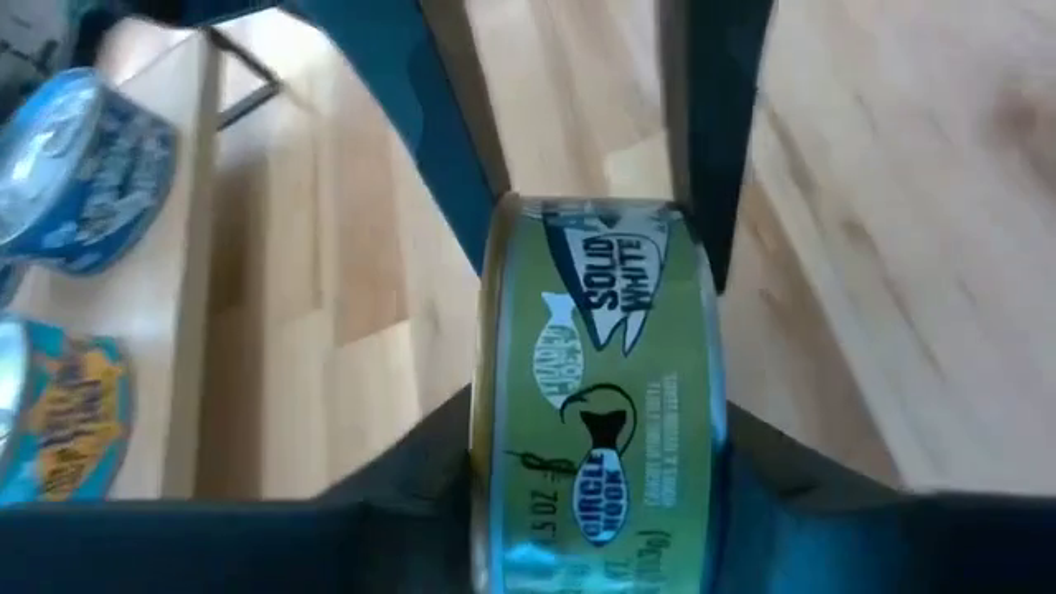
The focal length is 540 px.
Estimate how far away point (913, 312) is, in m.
0.135
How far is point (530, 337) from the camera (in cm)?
7.3
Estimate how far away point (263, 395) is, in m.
0.227
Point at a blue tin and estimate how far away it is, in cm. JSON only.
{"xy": [86, 146], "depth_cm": 20.4}
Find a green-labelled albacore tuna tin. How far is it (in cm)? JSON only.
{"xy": [599, 398], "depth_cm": 7.0}
